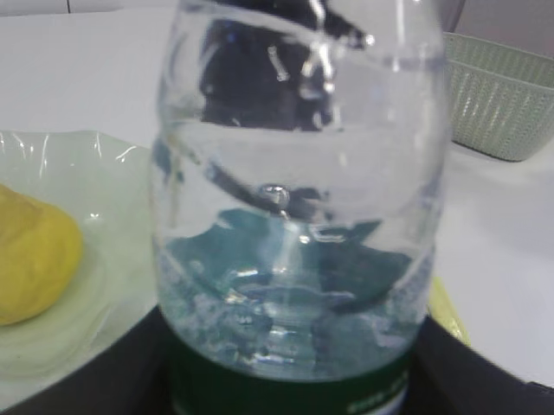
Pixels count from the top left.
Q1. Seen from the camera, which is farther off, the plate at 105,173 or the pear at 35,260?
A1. It would be the plate.

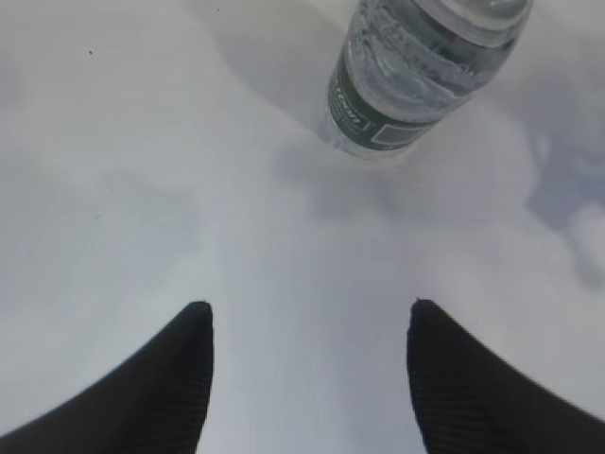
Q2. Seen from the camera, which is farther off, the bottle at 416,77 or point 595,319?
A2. It would be point 595,319.

